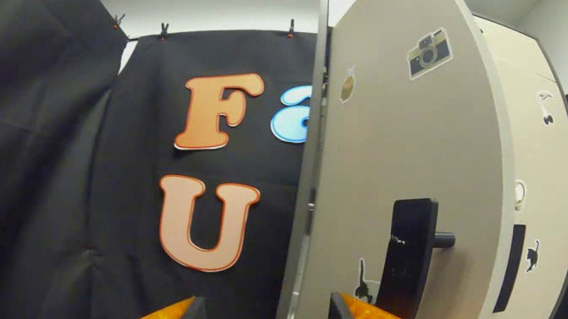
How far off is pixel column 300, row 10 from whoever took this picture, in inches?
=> 55.6 inches
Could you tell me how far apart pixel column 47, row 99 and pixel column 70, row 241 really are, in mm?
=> 473 millimetres
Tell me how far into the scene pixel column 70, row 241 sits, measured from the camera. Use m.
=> 0.580 metres
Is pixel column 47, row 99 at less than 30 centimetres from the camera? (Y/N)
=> N
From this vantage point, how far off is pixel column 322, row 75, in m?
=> 0.383 metres
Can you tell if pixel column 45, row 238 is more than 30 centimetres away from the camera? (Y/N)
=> Y
